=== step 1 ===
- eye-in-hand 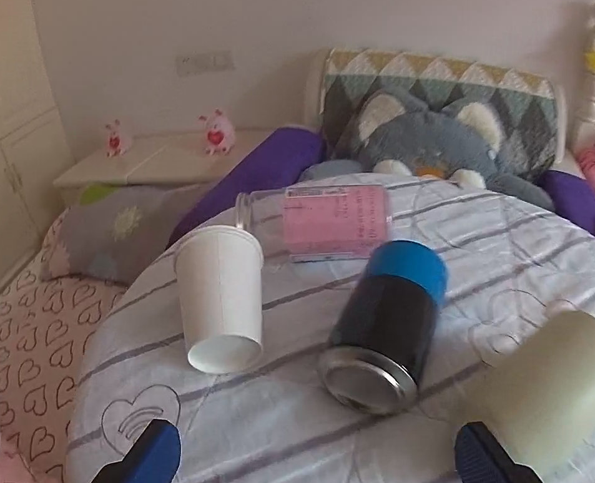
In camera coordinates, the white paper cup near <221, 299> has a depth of 252 mm.
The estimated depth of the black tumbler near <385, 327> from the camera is 212 mm.
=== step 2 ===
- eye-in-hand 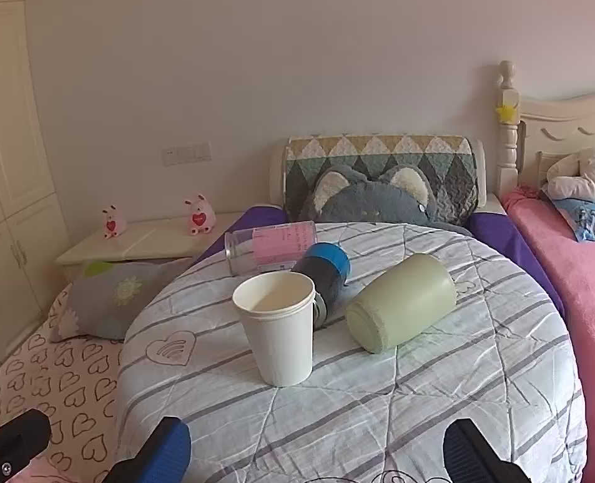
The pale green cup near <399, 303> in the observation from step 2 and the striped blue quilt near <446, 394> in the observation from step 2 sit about 100 mm from each other.
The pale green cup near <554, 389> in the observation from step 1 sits 158 mm from the camera.
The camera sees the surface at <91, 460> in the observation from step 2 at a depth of 733 mm.
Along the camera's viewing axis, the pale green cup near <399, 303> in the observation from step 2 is 362 mm out.
